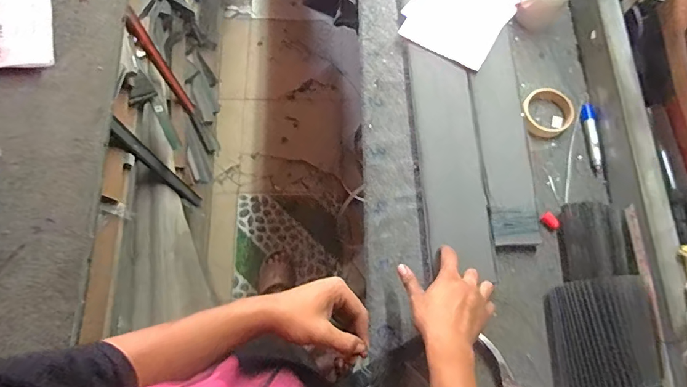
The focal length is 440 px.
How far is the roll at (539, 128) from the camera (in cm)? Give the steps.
Opposite edges: (522, 113), (575, 113)
True span across the view ~ 9.5 cm
Span in the image = 575 - 522 = 53 px
Distance from the camera = focal length * true span / span in the image = 440 * 9.5 / 53 = 78.9 cm
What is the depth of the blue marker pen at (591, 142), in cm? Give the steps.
Opposite edges: (586, 102), (597, 174)
True span across the view ~ 13.0 cm
Span in the image = sqrt((597 - 586)**2 + (174 - 102)**2) = 73 px
Distance from the camera = focal length * true span / span in the image = 440 * 13.0 / 73 = 78.4 cm
